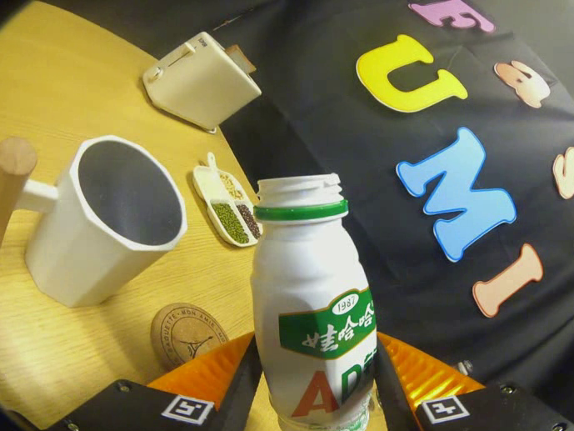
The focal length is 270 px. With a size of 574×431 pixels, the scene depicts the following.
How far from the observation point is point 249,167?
726mm

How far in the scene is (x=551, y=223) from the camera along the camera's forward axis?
0.520 m

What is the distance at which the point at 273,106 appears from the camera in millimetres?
698

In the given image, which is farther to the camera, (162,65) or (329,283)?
(162,65)

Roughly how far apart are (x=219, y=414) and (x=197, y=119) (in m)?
0.553

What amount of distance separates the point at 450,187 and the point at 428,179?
0.064 meters

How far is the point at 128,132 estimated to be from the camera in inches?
12.88

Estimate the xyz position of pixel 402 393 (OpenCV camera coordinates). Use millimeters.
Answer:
(41, 76, 74)

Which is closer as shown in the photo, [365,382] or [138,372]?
[365,382]

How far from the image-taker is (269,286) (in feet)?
0.331

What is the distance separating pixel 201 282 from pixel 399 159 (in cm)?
56.5

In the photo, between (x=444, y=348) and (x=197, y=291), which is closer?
(x=197, y=291)

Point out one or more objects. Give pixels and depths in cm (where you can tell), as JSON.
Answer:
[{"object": "cup", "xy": [101, 220]}, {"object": "bottle", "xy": [317, 312], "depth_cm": 9.4}]

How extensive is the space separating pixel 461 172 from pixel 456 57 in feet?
1.376

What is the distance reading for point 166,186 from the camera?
0.171 m

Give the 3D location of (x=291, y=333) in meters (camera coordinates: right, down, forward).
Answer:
(0.001, 0.052, 0.097)

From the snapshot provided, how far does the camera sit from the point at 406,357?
101mm

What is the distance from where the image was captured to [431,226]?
2.036 feet
